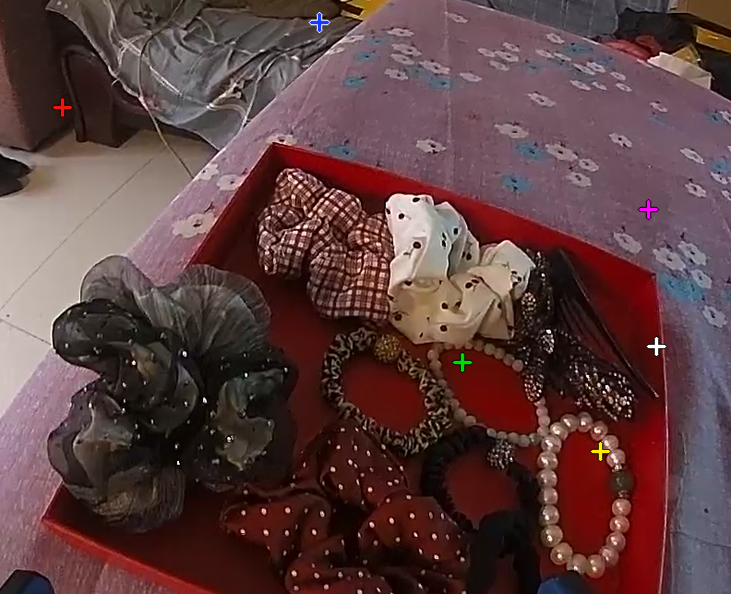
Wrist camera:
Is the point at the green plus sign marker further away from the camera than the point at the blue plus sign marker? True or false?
false
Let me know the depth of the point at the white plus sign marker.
10.8 inches
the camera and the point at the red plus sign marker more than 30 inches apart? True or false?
true
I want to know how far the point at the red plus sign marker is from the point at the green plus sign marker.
71.5 inches
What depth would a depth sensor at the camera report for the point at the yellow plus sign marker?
10.1 inches
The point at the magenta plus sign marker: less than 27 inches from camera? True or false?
true
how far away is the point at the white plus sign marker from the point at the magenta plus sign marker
7.3 inches
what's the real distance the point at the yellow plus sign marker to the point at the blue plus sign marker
55.5 inches
